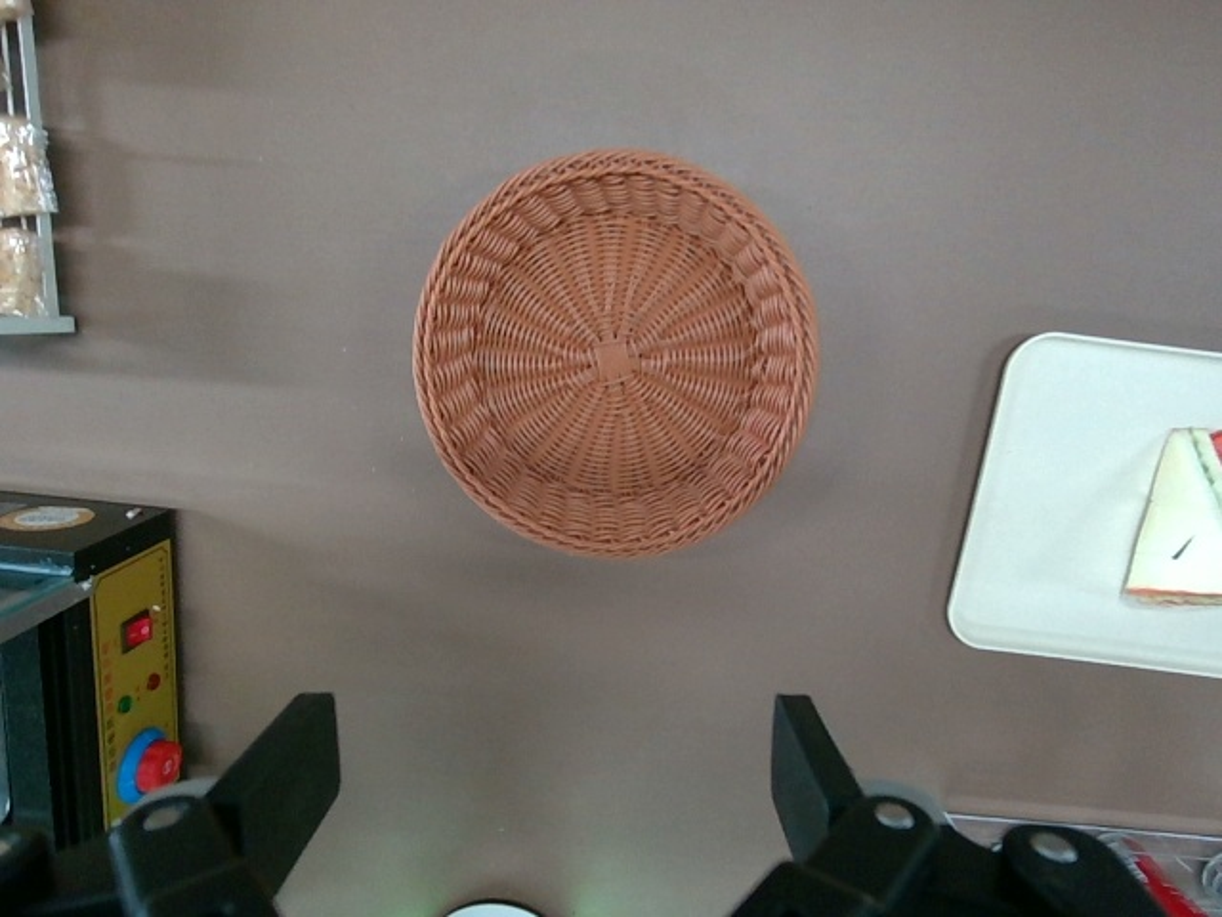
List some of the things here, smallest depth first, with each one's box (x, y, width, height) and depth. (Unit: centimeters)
round wicker basket: [414, 149, 403, 409]; 58.0 cm
white rectangular tray: [949, 332, 273, 344]; 58.5 cm
cake slice: [1125, 428, 97, 178]; 60.5 cm
white round object: [128, 776, 90, 38]; 68.3 cm

